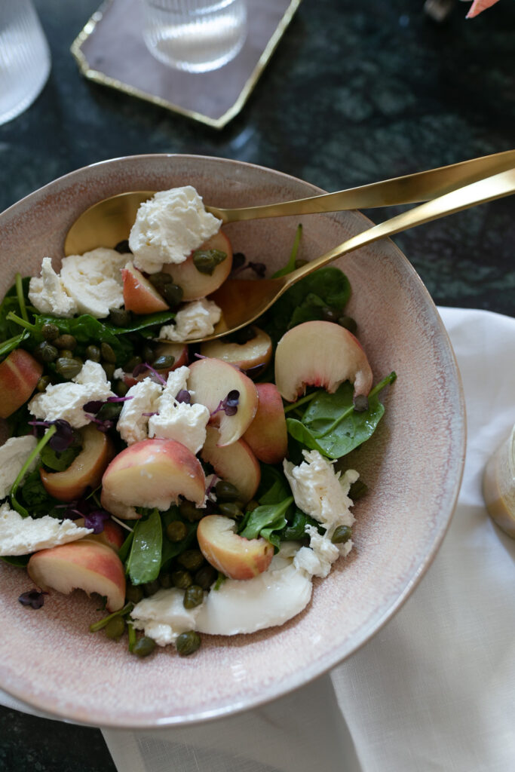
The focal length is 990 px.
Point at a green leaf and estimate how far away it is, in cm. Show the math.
Pixel: (146, 549)
Edges: (139, 583), (153, 510)
Span in pixels = √((153 − 139)² + (583 − 510)²) = 74 px
Real span ≈ 4.1 cm
Depth = focal length × real span ÷ span in pixels = 990 × 4.1 ÷ 74 = 54.9 cm
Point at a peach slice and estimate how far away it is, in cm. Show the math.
Pixel: (151, 478)
Edges: (102, 489), (200, 465)
Span in pixels = √((200 − 102)² + (489 − 465)²) = 101 px
Real span ≈ 5.5 cm
Depth = focal length × real span ÷ span in pixels = 990 × 5.5 ÷ 101 = 53.9 cm
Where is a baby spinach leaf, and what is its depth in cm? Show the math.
Pixel: (338, 421)
Edges: (297, 440), (394, 379)
Span in pixels = √((394 − 297)² + (440 − 379)²) = 115 px
Real span ≈ 6.6 cm
Depth = focal length × real span ÷ span in pixels = 990 × 6.6 ÷ 115 = 56.8 cm
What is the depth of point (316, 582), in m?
0.539
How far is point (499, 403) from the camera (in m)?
0.638
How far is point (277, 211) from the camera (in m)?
0.594
